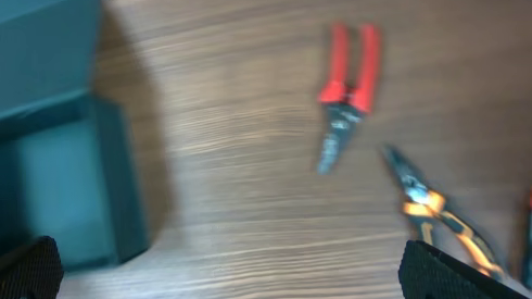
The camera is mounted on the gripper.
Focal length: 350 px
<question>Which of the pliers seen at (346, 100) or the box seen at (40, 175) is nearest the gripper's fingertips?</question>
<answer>the pliers</answer>
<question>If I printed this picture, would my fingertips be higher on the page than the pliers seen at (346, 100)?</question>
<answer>no</answer>
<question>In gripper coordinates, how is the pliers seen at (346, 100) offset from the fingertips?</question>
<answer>right: 12.4 cm, down: 6.3 cm, forward: 29.1 cm</answer>
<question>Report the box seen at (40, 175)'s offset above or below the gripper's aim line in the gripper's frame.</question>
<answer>down: 17.4 cm</answer>
